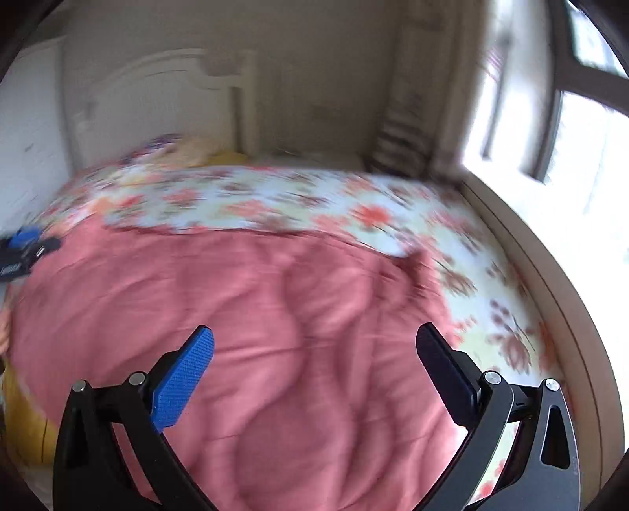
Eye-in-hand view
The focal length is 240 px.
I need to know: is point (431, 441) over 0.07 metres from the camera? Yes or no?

Yes

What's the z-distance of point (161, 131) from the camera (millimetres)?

1041 millimetres

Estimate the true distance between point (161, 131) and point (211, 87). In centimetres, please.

41.0 centimetres

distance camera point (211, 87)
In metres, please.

0.903 metres

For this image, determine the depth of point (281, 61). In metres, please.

0.832 metres

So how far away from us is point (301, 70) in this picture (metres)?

0.864 metres

